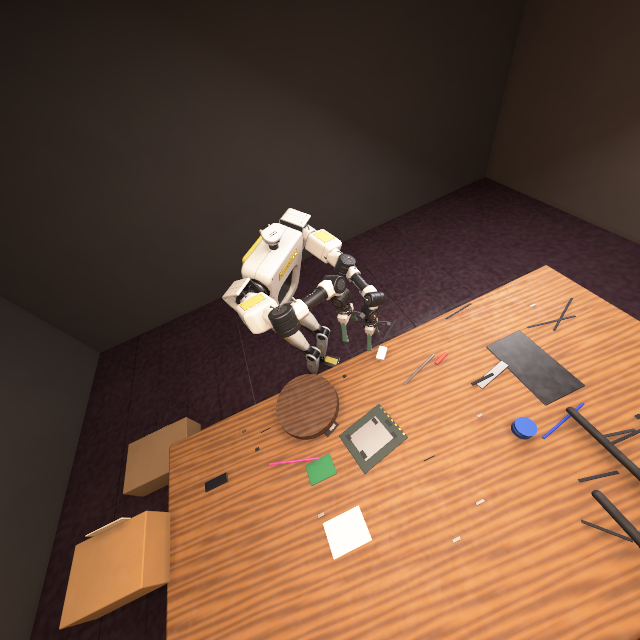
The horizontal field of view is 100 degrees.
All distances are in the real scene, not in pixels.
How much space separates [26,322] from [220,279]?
198.6 cm

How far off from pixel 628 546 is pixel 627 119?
318.5 centimetres

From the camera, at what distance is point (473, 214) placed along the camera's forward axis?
3353mm

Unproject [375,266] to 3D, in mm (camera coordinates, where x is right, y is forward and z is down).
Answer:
(675, 3222, -651)

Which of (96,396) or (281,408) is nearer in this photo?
(281,408)

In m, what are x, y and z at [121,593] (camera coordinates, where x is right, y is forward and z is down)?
(-0.815, 1.087, 1.123)

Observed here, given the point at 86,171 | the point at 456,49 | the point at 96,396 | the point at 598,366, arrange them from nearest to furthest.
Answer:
the point at 598,366 → the point at 86,171 → the point at 456,49 → the point at 96,396

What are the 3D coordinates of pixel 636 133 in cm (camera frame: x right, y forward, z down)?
(265.5, 222.1, -156.4)

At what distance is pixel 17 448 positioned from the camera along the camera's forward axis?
2.240 metres

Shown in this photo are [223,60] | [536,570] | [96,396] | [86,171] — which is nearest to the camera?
[536,570]

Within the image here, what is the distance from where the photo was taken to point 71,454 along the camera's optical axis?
262.4 cm

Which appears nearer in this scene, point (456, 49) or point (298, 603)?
point (298, 603)

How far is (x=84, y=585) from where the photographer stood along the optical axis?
1.137 meters

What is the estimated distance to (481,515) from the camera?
3.567ft

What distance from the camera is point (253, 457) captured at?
4.772 ft

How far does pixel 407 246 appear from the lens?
3.297 meters

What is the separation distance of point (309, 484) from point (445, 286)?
2324mm

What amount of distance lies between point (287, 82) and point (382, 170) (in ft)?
4.501

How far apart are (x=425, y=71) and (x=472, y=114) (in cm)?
87.2

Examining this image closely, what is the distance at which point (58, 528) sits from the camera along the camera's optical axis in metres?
2.249

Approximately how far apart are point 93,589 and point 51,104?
9.848ft

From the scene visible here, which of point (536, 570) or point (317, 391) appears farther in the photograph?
point (317, 391)

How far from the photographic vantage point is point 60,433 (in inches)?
102.90
